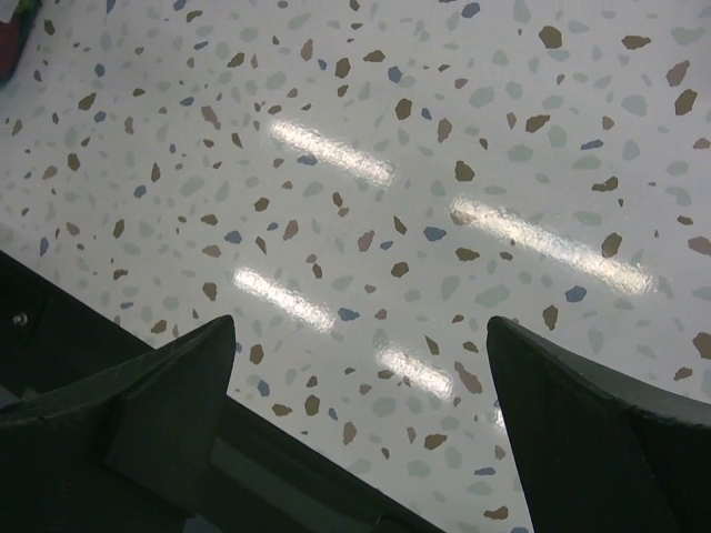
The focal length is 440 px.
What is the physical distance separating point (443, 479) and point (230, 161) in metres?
0.347

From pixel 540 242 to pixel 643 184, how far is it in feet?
0.284

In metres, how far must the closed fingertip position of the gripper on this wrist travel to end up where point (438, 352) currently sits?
0.231

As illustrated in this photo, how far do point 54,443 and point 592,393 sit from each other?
0.091 meters

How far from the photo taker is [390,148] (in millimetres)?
382

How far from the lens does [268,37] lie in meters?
0.416

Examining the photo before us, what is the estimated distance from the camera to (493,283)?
0.357m

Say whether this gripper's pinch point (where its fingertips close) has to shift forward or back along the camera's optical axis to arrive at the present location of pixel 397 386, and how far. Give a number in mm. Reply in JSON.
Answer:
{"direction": "forward", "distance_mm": 225}

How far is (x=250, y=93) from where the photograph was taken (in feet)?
1.375

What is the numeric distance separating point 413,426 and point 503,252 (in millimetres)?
164

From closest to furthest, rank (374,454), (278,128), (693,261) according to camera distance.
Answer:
(693,261), (374,454), (278,128)

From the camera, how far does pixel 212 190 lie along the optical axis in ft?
1.399

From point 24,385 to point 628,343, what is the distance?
59.1cm

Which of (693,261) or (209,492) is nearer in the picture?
(693,261)

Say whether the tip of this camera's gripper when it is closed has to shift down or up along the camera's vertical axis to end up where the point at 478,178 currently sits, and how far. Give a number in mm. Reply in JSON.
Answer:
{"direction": "up", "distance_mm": 97}

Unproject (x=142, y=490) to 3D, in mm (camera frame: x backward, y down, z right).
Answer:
(-88, 44, -45)

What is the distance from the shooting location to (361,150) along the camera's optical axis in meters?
0.389

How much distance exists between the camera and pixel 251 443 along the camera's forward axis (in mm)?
403

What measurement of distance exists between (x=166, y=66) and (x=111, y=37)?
0.081 metres

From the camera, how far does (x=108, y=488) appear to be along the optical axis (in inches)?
2.98

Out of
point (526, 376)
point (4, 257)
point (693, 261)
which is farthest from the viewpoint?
point (4, 257)

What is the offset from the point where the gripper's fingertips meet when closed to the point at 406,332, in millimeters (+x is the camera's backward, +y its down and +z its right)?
(-224, 33, 37)

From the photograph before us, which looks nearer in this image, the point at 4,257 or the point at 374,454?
the point at 374,454

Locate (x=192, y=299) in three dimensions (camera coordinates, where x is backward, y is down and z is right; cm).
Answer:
(-42.8, 2.5, -16.9)

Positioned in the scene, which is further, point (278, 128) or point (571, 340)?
point (278, 128)

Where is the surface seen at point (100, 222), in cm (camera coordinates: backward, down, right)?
(-46.0, -5.4, -28.0)

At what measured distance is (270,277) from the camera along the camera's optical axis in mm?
408
